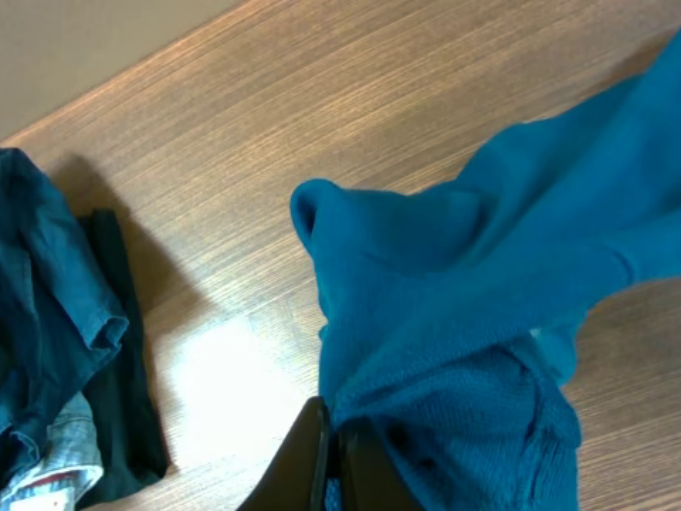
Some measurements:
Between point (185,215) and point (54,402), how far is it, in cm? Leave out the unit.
18.2
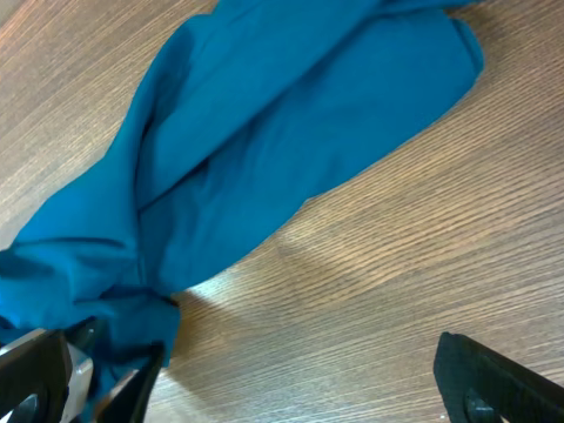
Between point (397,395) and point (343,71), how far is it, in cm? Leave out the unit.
22.1
